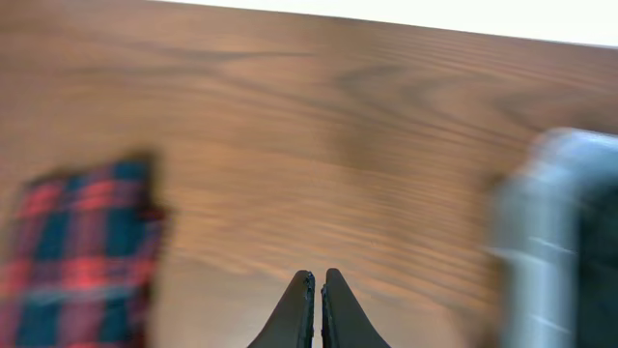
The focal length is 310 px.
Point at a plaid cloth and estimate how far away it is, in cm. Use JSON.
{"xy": [87, 241], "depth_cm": 31.5}
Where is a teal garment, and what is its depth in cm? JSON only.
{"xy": [597, 296], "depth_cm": 31.5}
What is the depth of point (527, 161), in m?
0.364
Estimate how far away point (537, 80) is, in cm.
38.9
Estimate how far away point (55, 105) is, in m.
0.428
